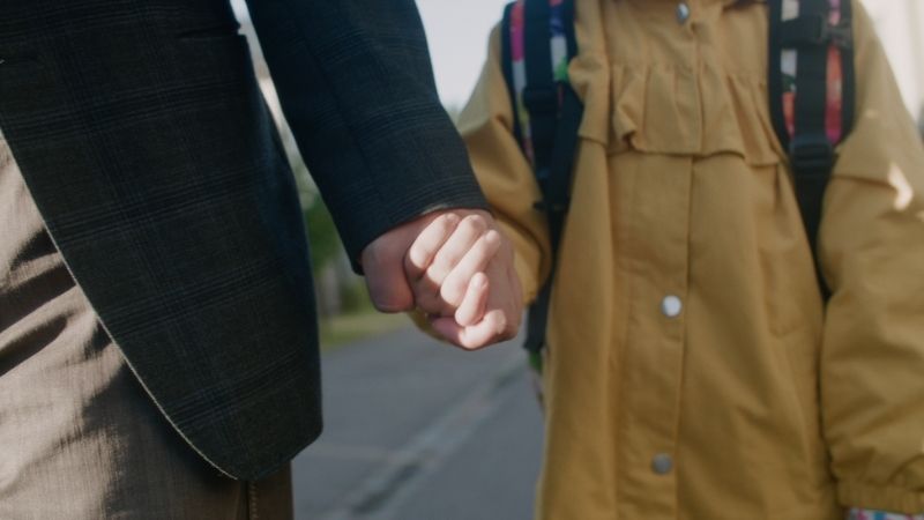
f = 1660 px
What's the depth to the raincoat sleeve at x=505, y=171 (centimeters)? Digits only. 134.7
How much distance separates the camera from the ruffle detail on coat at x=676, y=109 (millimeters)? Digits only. 1329
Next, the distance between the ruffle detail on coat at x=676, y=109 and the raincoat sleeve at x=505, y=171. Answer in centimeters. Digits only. 14.6
